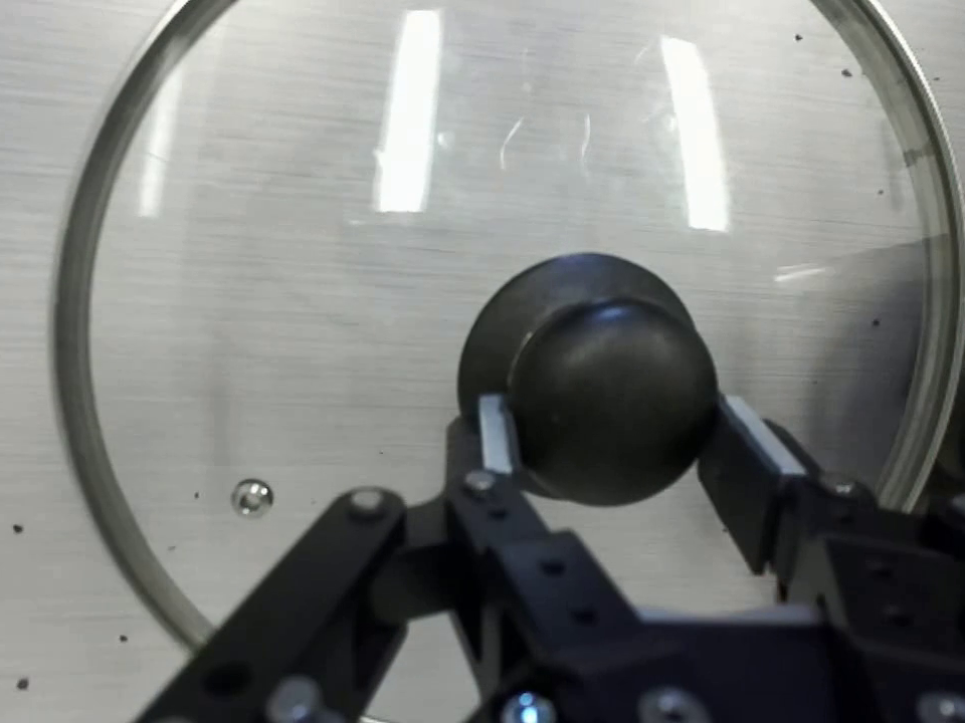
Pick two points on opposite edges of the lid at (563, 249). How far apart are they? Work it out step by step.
Actual size ~ 25.1 cm
Endpoints: (55, 347), (954, 175)
Size in pixels = sqrt((954 - 55)**2 + (347 - 175)**2) = 915 px
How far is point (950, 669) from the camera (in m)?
0.078
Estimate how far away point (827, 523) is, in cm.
11.6
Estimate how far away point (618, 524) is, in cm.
39.8
